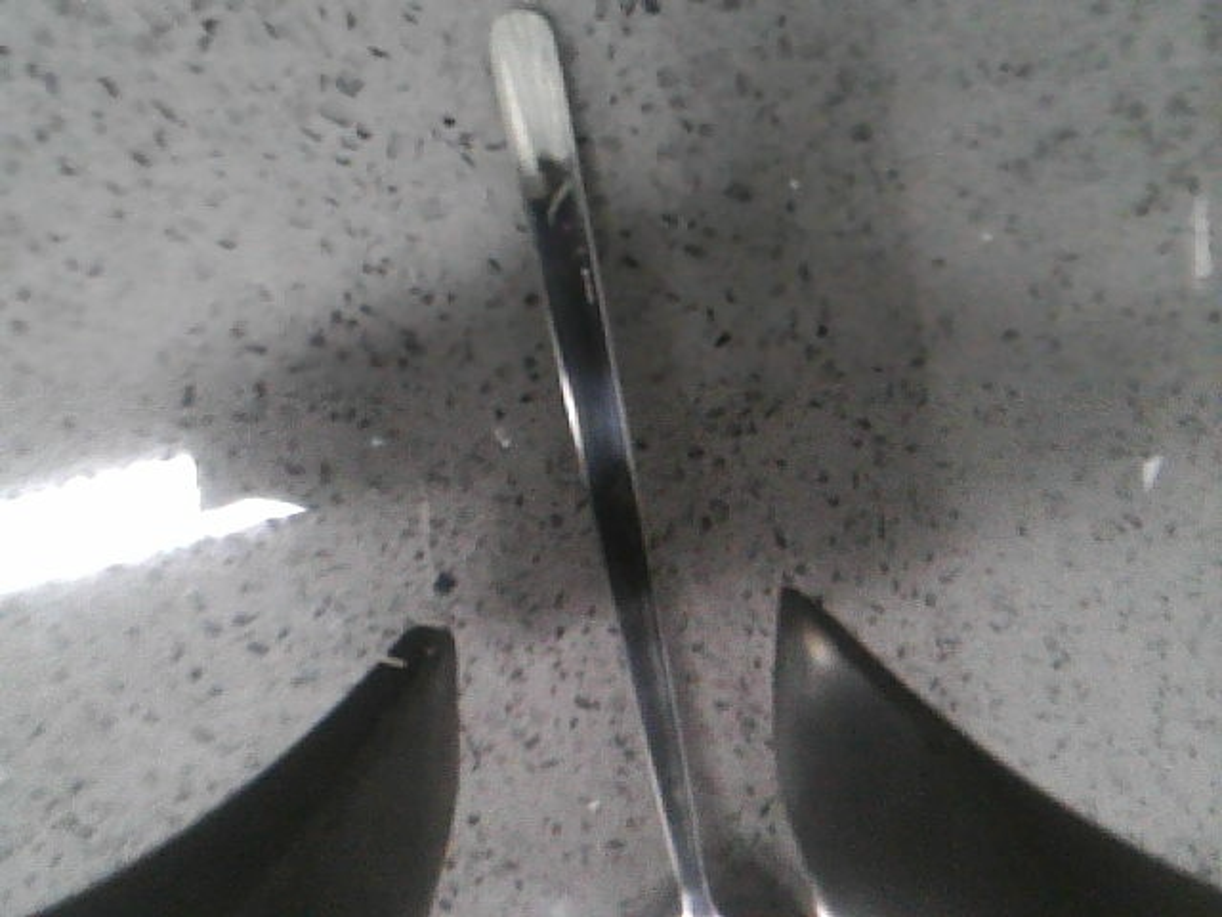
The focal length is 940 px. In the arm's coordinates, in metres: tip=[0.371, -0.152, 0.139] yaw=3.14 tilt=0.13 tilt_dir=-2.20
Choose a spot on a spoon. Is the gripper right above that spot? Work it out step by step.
Spoon: at (527, 75)
Going straight down, the gripper lands at: (610, 592)
Gap right in the image ≈ -0.008 m
Gap up in the image ≈ 0.075 m
Image right, in the arm's axes = (cos(yaw), sin(yaw)) = (cos(3.14), sin(3.14)) = (-1.000, 0.002)
Image up, in the arm's axes = (-sin(yaw), cos(yaw)) = (-0.002, -1.000)
Move = gap right × image right + gap up × image up = -0.008 × (-1.000, 0.002) + 0.075 × (-0.002, -1.000) = (0.008, -0.075) m
Goal = tip + move = (0.371, -0.152) + (0.008, -0.075) = (0.379, -0.227) m
Length of the move = √(0.008² + (-0.075)²) = 0.075 m
Lined up (within 0.02 m)? 0.075 ≥ 0.02, so no
